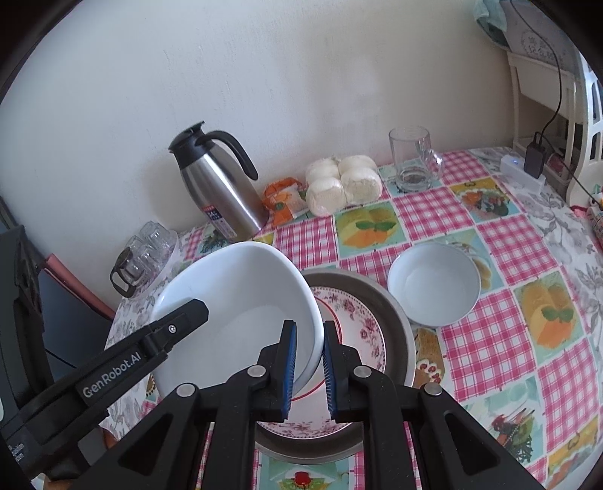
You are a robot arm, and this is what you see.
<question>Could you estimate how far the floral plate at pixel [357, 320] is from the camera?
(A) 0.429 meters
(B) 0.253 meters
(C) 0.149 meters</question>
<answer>B</answer>
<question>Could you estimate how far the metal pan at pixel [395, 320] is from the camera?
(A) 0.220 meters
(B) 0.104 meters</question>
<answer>A</answer>
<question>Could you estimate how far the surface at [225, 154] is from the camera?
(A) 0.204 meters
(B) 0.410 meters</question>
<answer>B</answer>
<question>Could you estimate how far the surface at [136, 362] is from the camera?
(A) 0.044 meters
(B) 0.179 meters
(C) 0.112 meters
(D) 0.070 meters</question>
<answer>D</answer>
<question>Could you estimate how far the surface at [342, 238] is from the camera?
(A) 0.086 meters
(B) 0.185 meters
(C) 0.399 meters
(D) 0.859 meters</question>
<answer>C</answer>
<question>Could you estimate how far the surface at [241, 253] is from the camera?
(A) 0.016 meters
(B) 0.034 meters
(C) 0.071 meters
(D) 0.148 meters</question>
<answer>D</answer>
